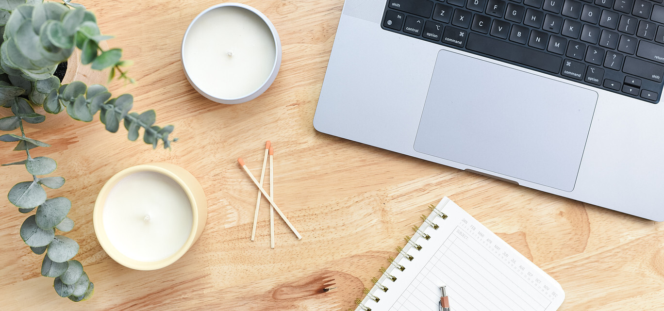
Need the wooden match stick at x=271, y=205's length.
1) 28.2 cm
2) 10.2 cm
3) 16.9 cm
2
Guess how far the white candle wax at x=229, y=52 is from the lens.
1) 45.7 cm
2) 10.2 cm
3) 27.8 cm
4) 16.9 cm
1
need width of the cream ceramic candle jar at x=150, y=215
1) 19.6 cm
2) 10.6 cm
2
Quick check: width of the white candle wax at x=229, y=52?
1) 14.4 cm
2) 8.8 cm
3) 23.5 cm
2
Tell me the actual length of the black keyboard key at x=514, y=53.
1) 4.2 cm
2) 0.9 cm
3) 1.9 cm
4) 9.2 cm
4
